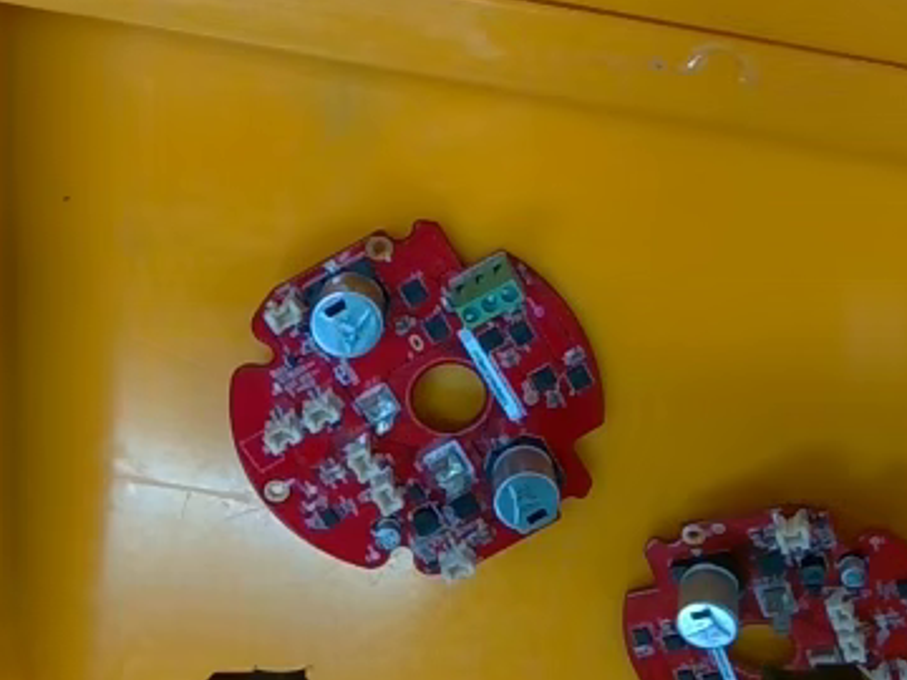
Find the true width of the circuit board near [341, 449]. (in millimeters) 91
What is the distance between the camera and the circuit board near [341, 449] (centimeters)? 24.8
